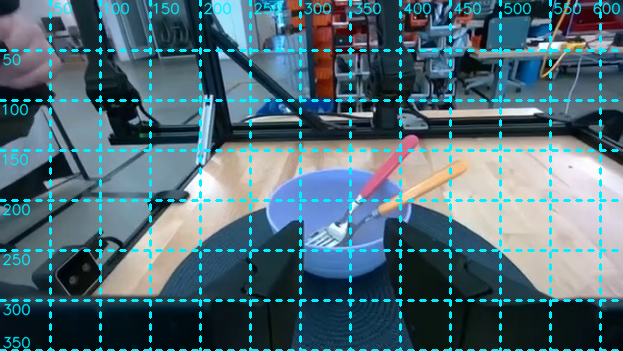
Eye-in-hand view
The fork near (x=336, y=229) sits 0.4 m from the camera.
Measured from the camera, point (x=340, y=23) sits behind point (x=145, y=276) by 2.0 m.
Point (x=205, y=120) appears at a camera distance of 0.6 m.
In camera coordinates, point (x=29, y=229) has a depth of 1.9 m.
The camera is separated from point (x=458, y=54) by 1.9 m.
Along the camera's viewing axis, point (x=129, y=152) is 2.9 m out.
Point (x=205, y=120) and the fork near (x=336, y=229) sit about 0.4 m from each other.
